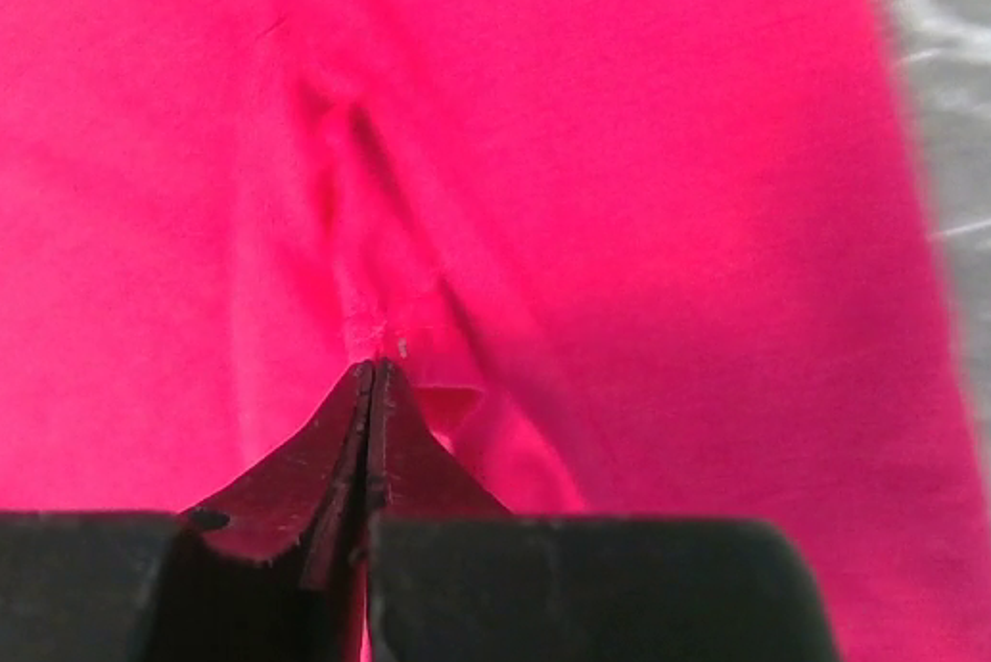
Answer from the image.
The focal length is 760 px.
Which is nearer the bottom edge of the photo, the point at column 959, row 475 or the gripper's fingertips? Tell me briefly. The point at column 959, row 475 is nearer the bottom of the photo than the gripper's fingertips.
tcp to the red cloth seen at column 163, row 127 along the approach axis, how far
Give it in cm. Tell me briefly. Around 5.5 cm to go.
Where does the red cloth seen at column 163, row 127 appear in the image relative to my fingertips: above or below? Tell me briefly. In the image, the red cloth seen at column 163, row 127 is above the fingertips.
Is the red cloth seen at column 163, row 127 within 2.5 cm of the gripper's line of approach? No.
